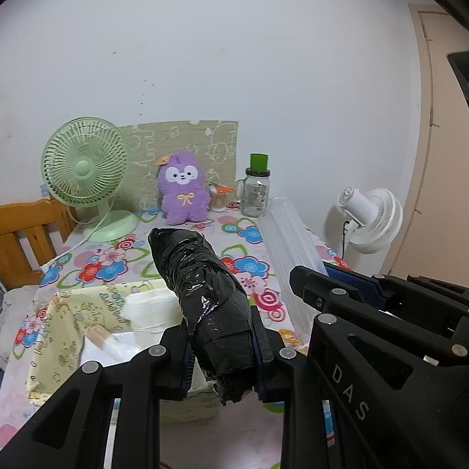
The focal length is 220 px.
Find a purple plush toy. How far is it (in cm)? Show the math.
Pixel: (180, 178)
Endpoints: (160, 191), (204, 184)
Size in the image = √((204 − 160)² + (191 − 184)²) = 45 px
Real size ≈ 12.5 cm
Distance from the camera = focal length × real size ÷ size in the image = 220 × 12.5 ÷ 45 = 61.1 cm
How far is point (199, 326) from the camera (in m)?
0.08
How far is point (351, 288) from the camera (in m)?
0.09
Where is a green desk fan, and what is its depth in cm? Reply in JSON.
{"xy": [84, 160], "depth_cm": 38.0}
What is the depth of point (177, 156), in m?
0.62
